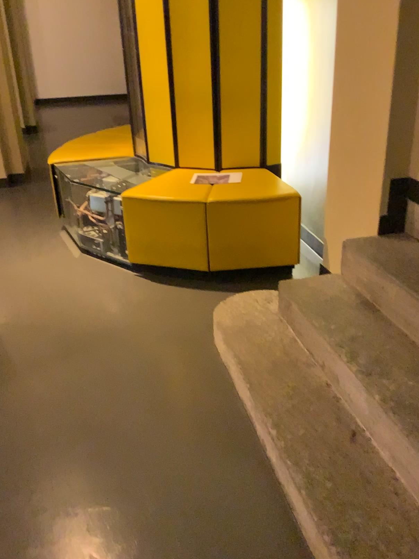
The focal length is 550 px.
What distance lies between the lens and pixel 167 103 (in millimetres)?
3455

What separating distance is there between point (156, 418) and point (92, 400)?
300 mm

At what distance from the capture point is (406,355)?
190cm

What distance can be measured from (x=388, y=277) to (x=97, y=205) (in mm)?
2006

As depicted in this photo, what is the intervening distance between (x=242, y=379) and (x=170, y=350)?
53 centimetres

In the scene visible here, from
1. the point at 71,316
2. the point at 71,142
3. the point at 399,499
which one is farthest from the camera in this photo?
the point at 71,142

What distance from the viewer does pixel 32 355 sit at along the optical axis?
254cm

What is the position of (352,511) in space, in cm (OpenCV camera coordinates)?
(39, 63, 151)

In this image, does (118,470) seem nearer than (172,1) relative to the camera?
Yes

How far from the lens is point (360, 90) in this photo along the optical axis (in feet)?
8.03

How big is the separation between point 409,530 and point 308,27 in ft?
8.64

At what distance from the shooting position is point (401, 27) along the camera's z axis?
2.10 m

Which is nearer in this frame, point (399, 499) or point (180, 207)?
point (399, 499)

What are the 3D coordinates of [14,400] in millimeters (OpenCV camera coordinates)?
(-786, 484, 2251)

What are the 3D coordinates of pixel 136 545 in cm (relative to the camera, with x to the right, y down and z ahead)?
(-21, 77, 162)

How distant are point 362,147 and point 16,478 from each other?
1965 mm

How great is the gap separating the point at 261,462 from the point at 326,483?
1.04 ft

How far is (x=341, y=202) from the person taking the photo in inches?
107

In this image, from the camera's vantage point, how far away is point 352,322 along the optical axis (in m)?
2.10

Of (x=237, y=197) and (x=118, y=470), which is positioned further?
(x=237, y=197)

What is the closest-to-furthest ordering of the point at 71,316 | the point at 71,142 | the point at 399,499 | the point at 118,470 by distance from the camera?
the point at 399,499, the point at 118,470, the point at 71,316, the point at 71,142

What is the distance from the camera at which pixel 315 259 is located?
11.2 ft

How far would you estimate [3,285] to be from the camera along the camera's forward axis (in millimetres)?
3199
